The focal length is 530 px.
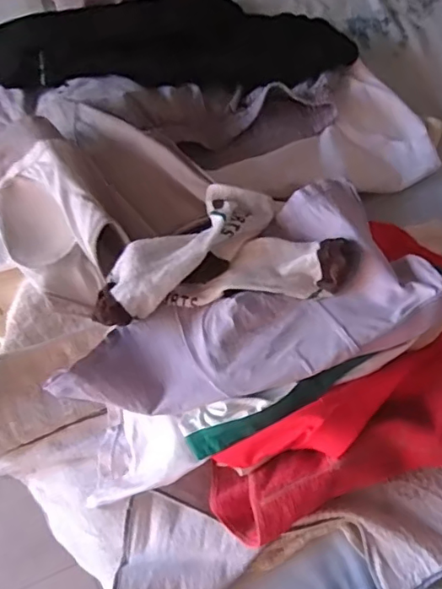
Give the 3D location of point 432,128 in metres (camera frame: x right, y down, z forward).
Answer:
(0.268, -0.206, 0.681)

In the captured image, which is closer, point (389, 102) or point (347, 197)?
point (347, 197)

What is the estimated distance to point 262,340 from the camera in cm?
48.2

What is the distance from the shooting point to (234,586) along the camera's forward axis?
47.9cm

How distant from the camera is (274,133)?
0.668 meters

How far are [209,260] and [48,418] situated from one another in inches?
9.23

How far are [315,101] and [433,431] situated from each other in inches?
16.43

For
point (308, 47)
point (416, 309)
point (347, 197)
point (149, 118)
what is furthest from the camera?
point (308, 47)

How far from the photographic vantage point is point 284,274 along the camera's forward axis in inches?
19.80

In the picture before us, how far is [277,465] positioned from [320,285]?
0.172m

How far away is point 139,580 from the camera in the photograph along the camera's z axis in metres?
0.474

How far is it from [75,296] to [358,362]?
285 millimetres

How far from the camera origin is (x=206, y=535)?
1.616ft

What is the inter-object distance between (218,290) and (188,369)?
0.253ft

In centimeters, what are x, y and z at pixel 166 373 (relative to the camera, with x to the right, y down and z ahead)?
(-4.9, 7.5, 49.7)

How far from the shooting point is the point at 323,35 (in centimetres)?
72.5

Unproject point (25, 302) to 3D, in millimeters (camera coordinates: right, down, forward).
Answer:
(-195, 13, 580)

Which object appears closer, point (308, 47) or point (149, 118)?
point (149, 118)

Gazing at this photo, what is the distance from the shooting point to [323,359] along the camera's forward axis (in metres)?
0.456

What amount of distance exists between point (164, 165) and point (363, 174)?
0.245 metres

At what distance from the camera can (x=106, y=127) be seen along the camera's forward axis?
1.914ft

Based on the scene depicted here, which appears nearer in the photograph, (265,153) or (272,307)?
(272,307)

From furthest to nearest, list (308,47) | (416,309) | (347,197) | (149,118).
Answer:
1. (308,47)
2. (149,118)
3. (347,197)
4. (416,309)
